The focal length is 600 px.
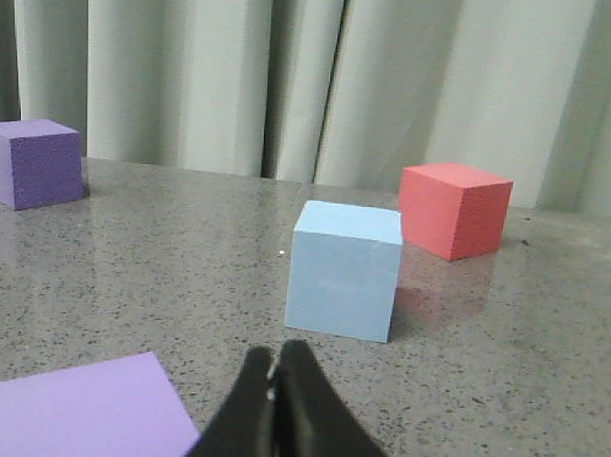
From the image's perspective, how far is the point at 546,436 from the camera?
0.28m

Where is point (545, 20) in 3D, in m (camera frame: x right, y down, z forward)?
(0.223, -0.194, 0.578)

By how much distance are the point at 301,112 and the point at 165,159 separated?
0.17 meters

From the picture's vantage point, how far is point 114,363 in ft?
0.64

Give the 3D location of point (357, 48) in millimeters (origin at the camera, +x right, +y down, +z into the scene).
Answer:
(51, -176, 594)

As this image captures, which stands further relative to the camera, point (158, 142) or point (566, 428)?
point (158, 142)

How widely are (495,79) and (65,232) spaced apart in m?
0.43

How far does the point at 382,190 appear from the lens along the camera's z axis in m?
0.66

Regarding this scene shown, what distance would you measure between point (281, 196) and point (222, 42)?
0.17 metres

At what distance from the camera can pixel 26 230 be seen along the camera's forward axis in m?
0.44

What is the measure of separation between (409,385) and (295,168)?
0.37m

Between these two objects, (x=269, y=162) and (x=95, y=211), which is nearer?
(x=95, y=211)

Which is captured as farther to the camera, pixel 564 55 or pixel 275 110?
pixel 275 110

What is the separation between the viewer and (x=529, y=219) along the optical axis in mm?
597

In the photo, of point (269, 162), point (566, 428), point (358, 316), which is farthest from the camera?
point (269, 162)

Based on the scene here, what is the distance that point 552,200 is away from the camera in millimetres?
643

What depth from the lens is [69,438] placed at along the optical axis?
161 mm

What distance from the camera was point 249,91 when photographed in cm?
62.3

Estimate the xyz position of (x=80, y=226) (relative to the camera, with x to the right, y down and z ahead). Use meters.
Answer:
(-0.176, -0.002, 0.465)

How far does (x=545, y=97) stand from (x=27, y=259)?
48.5cm

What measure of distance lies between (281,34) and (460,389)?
43.0 centimetres

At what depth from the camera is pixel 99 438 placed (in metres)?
0.16

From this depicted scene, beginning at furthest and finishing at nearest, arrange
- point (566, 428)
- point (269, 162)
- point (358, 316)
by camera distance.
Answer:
point (269, 162), point (358, 316), point (566, 428)
